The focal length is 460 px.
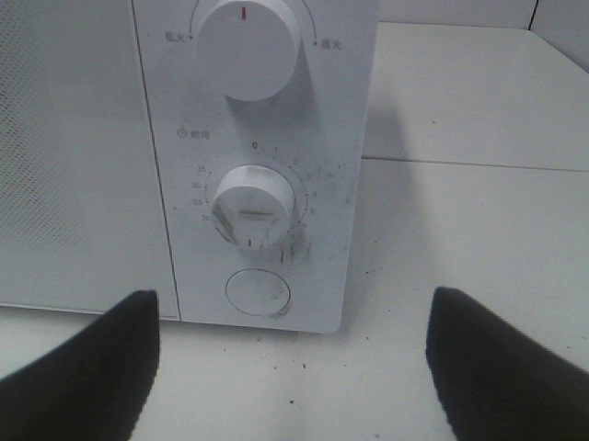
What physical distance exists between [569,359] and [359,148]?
198 mm

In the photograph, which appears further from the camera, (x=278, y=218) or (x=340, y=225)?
(x=340, y=225)

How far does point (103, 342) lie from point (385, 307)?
0.25 m

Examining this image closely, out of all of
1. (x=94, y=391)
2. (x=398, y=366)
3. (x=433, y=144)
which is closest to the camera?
(x=94, y=391)

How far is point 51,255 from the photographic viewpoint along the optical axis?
254mm

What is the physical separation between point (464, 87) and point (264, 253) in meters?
0.54

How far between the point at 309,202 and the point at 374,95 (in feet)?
1.52

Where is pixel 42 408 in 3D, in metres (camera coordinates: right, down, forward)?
(-0.037, 0.030, 0.067)

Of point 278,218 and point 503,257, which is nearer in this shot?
point 278,218

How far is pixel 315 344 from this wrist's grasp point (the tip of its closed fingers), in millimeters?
172

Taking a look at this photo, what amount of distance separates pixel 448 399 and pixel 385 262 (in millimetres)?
243

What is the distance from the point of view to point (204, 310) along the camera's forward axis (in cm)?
26.5

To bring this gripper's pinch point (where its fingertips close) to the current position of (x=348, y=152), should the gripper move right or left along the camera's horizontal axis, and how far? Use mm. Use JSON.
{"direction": "right", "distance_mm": 24}

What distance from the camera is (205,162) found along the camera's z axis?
0.21 metres

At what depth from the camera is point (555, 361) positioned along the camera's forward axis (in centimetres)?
8.3

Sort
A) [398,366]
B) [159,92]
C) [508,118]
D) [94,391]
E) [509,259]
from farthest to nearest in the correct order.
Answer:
[508,118] > [509,259] > [398,366] > [159,92] > [94,391]

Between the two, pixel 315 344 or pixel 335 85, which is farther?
pixel 315 344

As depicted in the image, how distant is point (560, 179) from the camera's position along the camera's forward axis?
0.46 m

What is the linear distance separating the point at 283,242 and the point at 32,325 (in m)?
0.18

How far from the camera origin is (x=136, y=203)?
22.9 centimetres

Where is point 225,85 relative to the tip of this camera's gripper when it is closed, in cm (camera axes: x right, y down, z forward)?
(-2.6, -7.5, 5.2)

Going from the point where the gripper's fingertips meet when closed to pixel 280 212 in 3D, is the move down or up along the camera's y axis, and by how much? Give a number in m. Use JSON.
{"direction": "up", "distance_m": 0.027}

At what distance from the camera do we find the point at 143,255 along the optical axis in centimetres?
24.7

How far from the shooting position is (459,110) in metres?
0.60

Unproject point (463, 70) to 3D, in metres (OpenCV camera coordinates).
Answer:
(0.271, -0.212, 0.742)

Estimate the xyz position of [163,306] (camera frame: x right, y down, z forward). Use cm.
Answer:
(-7.6, 6.0, 26.7)

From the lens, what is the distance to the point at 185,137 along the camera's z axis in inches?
8.05
